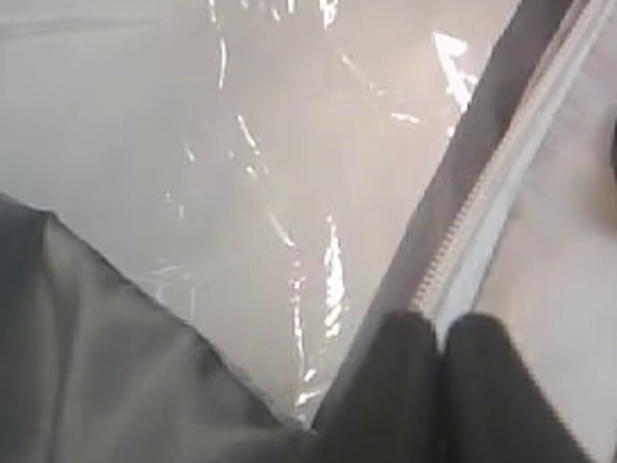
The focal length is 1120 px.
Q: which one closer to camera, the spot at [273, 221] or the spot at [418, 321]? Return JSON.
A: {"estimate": "spot at [418, 321]"}
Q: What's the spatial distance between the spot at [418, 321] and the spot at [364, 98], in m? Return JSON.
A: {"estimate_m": 0.268}
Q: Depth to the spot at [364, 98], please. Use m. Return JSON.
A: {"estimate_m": 0.376}
